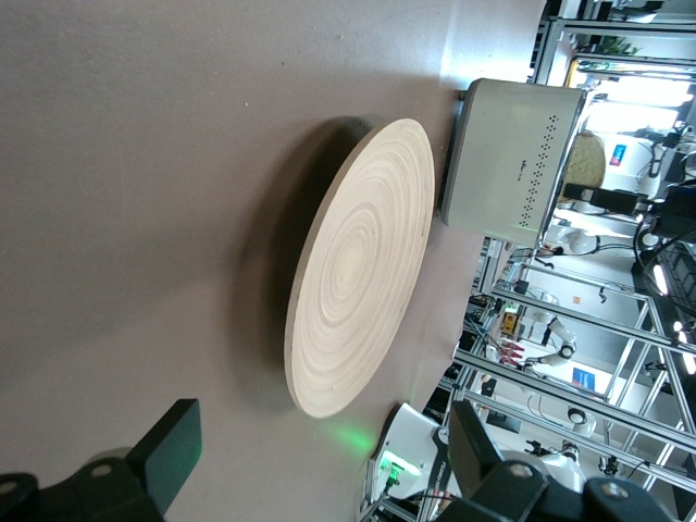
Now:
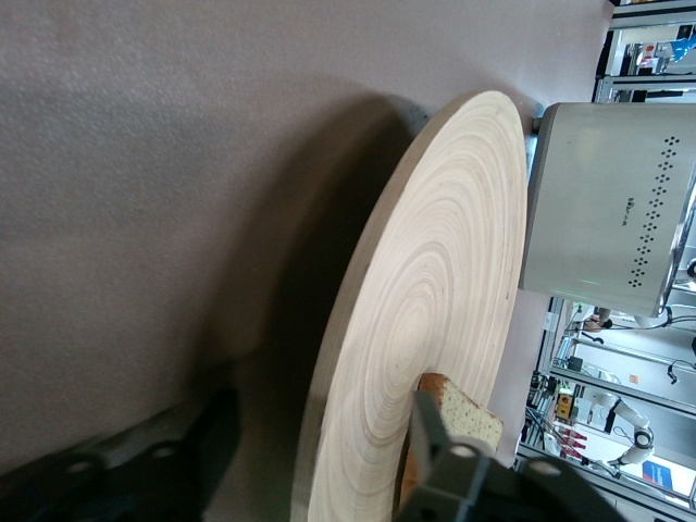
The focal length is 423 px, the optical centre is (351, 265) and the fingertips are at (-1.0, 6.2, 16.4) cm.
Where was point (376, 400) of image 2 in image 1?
[328, 299]
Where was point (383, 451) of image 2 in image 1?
[334, 330]
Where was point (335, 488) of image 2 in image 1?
[305, 343]
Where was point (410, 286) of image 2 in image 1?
[349, 231]
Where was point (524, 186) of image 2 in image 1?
[431, 160]
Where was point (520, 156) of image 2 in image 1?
[425, 144]
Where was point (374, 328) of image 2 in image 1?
[326, 257]
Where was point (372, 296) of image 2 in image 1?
[324, 239]
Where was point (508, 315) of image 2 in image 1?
[423, 247]
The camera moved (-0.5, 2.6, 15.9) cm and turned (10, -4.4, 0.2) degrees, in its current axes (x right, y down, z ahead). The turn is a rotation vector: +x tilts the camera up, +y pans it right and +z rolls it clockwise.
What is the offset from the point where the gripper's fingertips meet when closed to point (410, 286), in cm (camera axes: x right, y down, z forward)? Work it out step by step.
Match in image 1: (349, 231)
Lens distortion: small
Corrected for the turn = (349, 231) rotated by (-10, 4.4, -0.2) degrees = (382, 305)
Parallax in x = 382 - 410 = -28 px
Pixels from centre = 382 - 351 = 31 px
Depth = (focal length · move right - pixels from centre · move ahead) / parallax = (423 · (-0.5) - 31 · 15.9) / (-28) = (-211.5 - 492.9) / (-28) = -704.4 / (-28) = 25.2 cm
Right of the camera = (x - centre x) · depth / focal length = (410 - 351) · 25.2 / 423 = 3.5 cm
Down from the camera = (y - centre y) · depth / focal length = (286 - 265) · 25.2 / 423 = 1.3 cm
From the fingertips = (right, down, depth) - fingertips = (3.5, 1.3, 25.2) - (-1.0, 6.2, 16.4) = (4.5, -4.9, 8.8) cm
Between the fingers? no
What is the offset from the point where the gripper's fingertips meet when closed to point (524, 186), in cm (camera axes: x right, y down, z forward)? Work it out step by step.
Match in image 1: (431, 160)
Lens distortion: small
Corrected for the turn = (431, 160) rotated by (-10, 4.4, -0.2) degrees = (462, 234)
Parallax in x = 462 - 524 = -62 px
Pixels from centre = 462 - 351 = 111 px
Depth = (focal length · move right - pixels from centre · move ahead) / parallax = (423 · (-0.5) - 111 · 15.9) / (-62) = (-211.5 - 1764.9) / (-62) = -1976.4 / (-62) = 31.9 cm
Right of the camera = (x - centre x) · depth / focal length = (524 - 351) · 31.9 / 423 = 13.0 cm
Down from the camera = (y - centre y) · depth / focal length = (186 - 265) · 31.9 / 423 = -6.0 cm
From the fingertips = (right, down, depth) - fingertips = (13.0, -6.0, 31.9) - (-1.0, 6.2, 16.4) = (14.0, -12.2, 15.5) cm
Between the fingers? no
